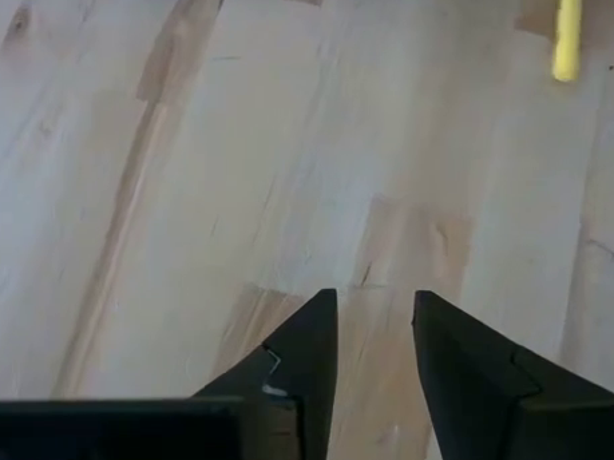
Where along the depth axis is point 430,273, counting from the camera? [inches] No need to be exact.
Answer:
Around 7 in
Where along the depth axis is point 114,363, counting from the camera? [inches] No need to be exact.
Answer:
Around 7 in
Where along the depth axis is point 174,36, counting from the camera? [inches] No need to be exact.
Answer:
Around 8 in
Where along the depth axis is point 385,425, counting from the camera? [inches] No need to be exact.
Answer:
Around 7 in
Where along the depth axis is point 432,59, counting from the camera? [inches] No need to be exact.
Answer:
Around 8 in
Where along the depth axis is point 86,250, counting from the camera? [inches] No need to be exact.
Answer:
Around 7 in
